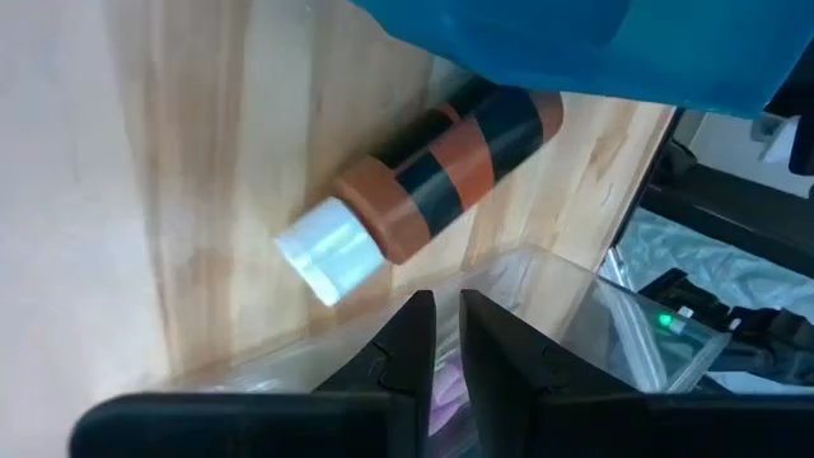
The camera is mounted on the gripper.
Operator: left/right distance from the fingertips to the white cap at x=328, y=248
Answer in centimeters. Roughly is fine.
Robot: left: 3 cm
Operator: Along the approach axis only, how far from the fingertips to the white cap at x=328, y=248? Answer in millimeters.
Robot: 11 mm
